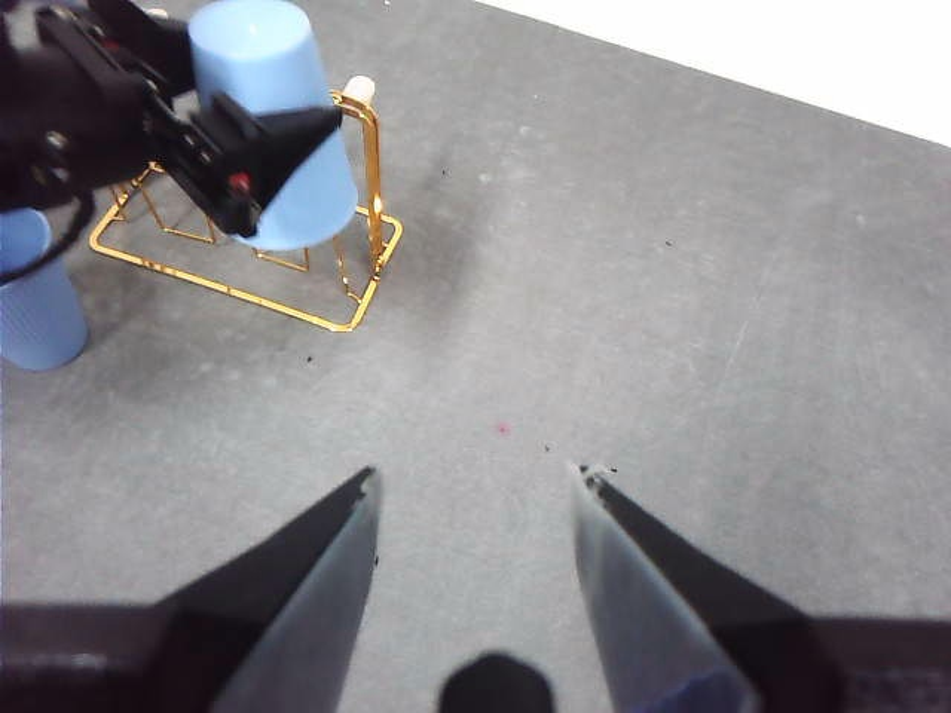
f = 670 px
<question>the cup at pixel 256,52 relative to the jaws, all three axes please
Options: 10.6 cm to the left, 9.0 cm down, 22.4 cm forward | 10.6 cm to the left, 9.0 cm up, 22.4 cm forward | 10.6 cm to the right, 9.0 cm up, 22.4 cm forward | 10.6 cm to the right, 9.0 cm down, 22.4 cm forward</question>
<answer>10.6 cm to the left, 9.0 cm up, 22.4 cm forward</answer>
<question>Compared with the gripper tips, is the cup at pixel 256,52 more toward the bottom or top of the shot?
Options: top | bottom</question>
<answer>top</answer>
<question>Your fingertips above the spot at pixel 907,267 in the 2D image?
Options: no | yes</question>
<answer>no</answer>
